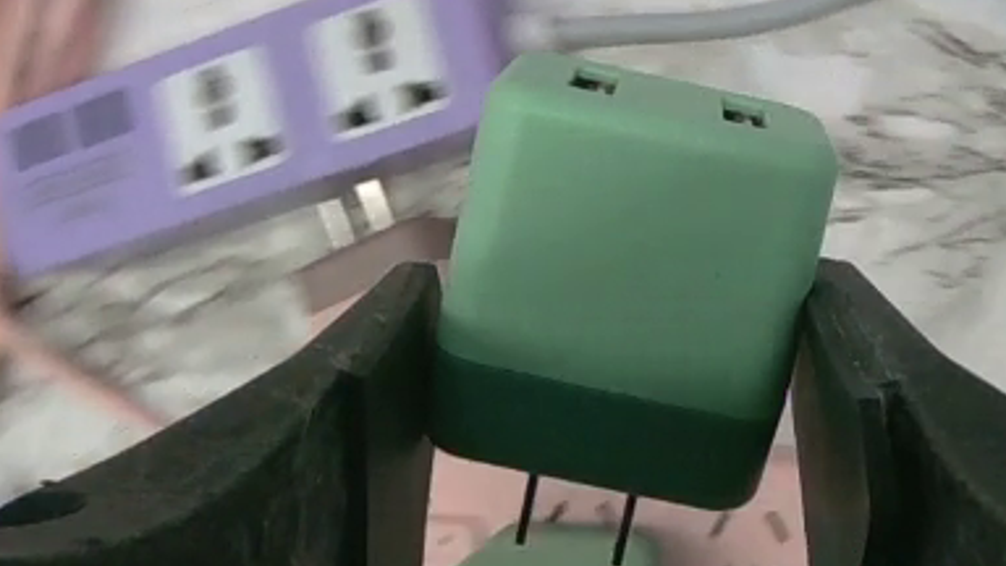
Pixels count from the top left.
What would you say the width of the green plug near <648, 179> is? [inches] roughly 1.5 inches
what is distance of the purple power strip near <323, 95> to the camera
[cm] The depth is 30.4 centimetres.
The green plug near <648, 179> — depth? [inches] Depth: 4.8 inches.
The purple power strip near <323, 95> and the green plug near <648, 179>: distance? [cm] Looks like 20.5 centimetres.
